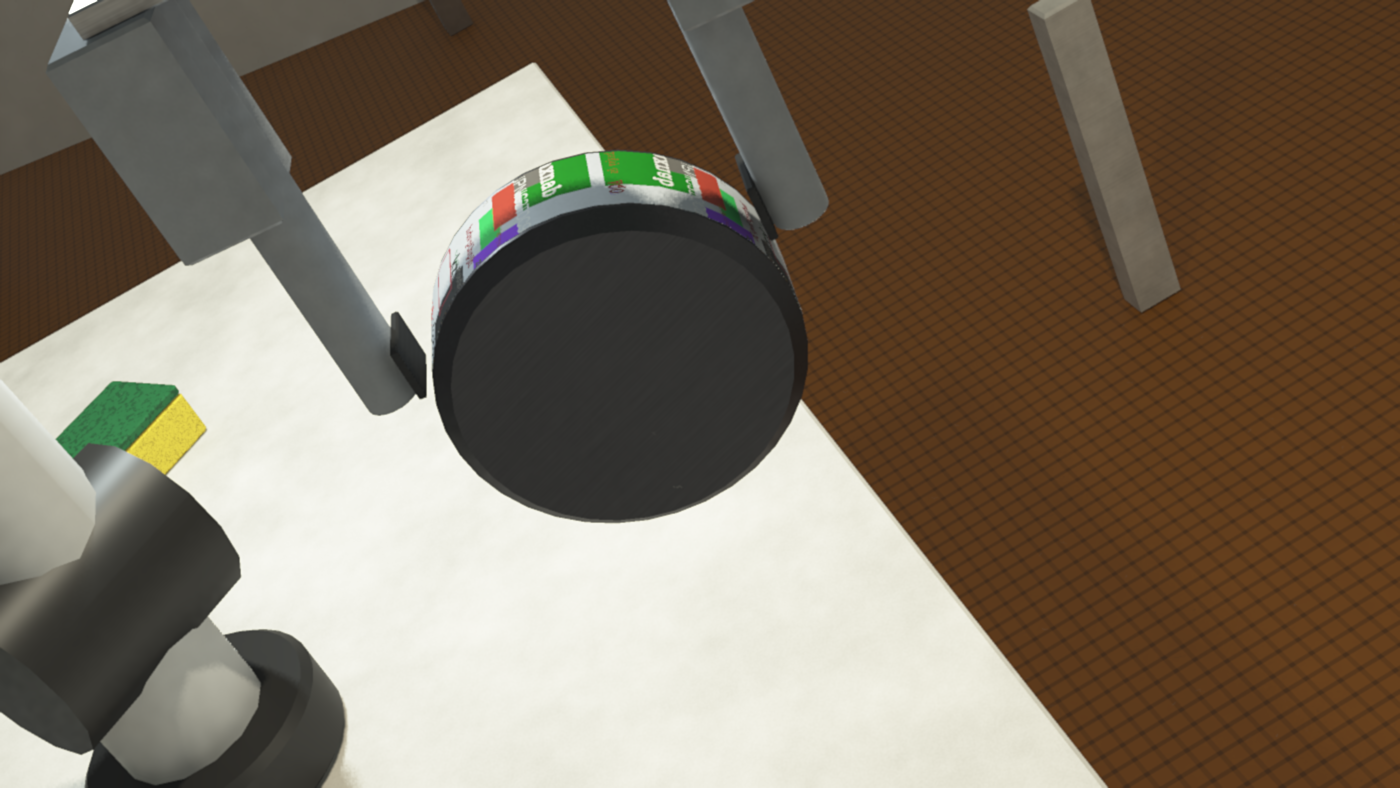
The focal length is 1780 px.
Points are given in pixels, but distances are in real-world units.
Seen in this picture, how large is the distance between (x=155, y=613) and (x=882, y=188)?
7.204 ft

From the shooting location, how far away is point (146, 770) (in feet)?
2.50

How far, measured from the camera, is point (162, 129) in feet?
1.16

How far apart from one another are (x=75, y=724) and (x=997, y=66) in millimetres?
2470

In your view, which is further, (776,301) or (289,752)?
(289,752)

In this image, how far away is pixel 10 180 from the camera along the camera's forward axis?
4537mm

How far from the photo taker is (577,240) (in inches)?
14.77

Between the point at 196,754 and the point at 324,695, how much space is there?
0.199ft

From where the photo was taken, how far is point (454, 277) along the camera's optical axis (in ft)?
1.28

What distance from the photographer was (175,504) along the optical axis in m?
0.73

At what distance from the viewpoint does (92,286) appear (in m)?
3.80

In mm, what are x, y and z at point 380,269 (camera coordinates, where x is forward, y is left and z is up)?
(1134, 204, 80)

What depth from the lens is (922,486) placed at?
2240 millimetres

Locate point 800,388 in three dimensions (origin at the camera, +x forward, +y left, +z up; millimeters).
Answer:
(407, -23, 1)

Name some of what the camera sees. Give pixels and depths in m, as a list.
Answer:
- can (615, 338): 0.390 m

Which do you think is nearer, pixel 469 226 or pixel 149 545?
pixel 469 226

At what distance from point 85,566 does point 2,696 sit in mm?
76
